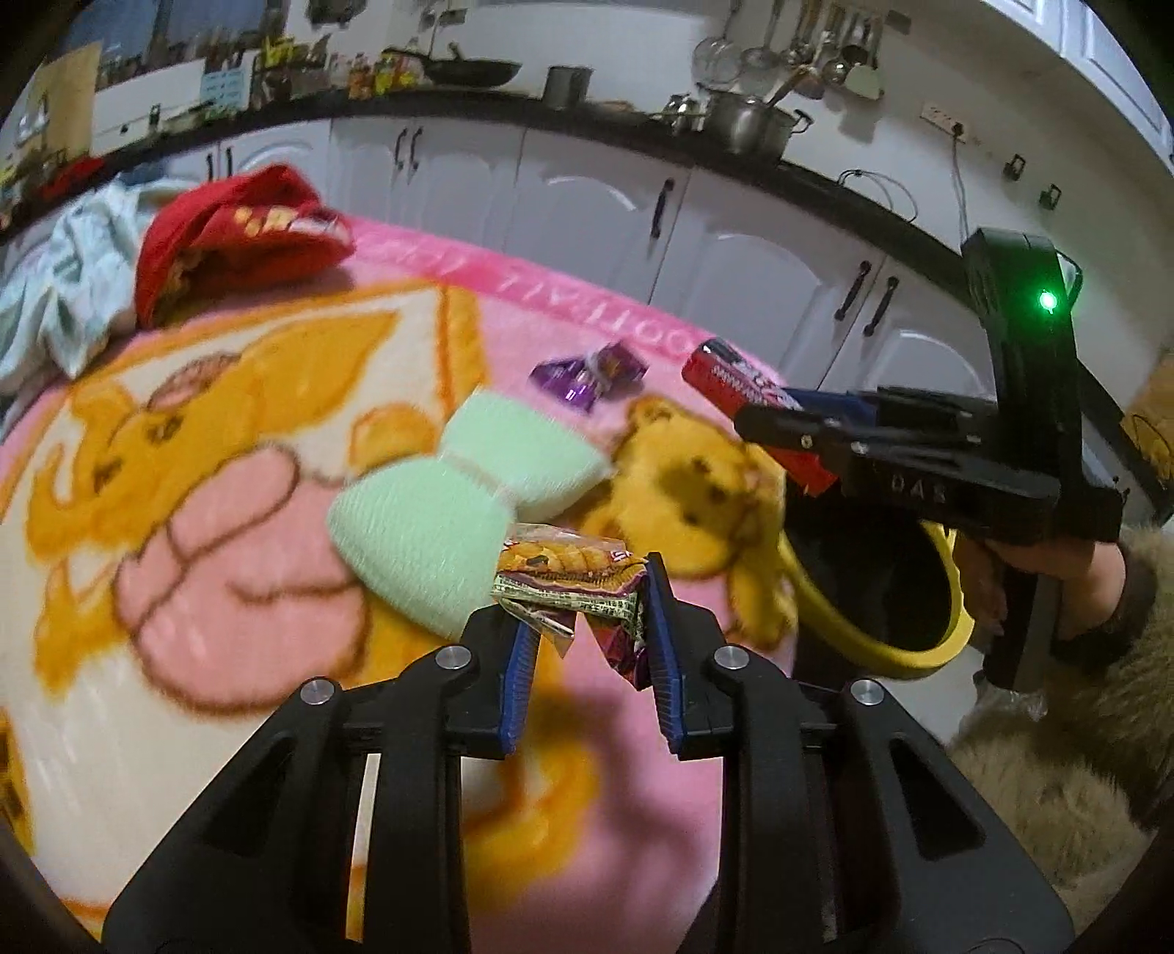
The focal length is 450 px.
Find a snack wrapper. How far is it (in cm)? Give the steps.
Position in the image: (577, 382)
Opposite edges: (547, 392), (645, 364)
Apparent size = sqrt((645 - 547)^2 + (392 - 364)^2) = 102 px
Physical size ≈ 7.2 cm
Distance from the camera = focal length * physical size / apparent size = 450 * 7.2 / 102 = 31.8 cm
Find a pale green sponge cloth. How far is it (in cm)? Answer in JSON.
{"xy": [422, 528], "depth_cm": 16.4}
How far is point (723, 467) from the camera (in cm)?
28.2
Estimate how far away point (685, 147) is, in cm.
66.2
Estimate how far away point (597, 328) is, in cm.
38.2
